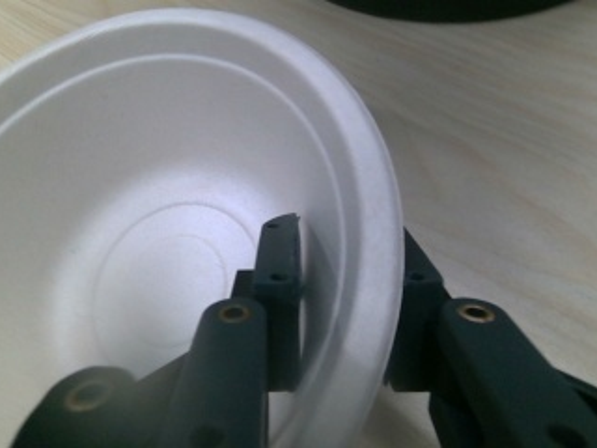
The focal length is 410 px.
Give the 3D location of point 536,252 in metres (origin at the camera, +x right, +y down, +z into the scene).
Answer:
(0.074, 0.009, 0.126)

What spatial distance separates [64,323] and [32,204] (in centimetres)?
4.3

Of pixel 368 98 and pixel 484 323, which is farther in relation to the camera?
pixel 368 98

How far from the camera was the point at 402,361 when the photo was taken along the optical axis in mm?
76

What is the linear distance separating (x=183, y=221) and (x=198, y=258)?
0.018 metres

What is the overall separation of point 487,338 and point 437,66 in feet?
0.431

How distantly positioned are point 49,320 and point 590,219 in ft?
0.587

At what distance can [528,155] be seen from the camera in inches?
5.52

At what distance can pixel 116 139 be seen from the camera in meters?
0.144

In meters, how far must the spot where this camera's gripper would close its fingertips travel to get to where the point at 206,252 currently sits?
0.044

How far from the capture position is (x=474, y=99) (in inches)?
6.02

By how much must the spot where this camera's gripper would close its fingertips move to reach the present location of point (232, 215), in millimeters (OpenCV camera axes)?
(-30, -9, 26)

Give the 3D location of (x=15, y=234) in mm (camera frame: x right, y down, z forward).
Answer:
(-97, 4, 137)

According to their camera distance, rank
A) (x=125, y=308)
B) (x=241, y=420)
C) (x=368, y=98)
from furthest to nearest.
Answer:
(x=368, y=98) → (x=125, y=308) → (x=241, y=420)

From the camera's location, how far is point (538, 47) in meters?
0.159

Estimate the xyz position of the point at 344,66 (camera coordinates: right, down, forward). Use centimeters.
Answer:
(1.9, -6.6, 16.9)

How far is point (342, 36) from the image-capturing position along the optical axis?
17.7 centimetres

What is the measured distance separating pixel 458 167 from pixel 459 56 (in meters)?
0.052

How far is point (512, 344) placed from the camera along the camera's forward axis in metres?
0.061

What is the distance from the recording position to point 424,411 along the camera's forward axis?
4.32 inches

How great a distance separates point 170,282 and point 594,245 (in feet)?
0.437

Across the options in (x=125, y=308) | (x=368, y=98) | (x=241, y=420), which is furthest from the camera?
(x=368, y=98)

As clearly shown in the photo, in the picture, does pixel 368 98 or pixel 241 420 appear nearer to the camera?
pixel 241 420

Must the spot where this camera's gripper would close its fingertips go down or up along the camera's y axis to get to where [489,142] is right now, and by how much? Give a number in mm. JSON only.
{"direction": "up", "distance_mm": 35}

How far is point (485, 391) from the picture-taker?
0.053m

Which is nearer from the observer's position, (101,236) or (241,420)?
(241,420)

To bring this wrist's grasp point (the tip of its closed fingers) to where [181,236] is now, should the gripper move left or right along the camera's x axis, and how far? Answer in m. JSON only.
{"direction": "left", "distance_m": 0.048}
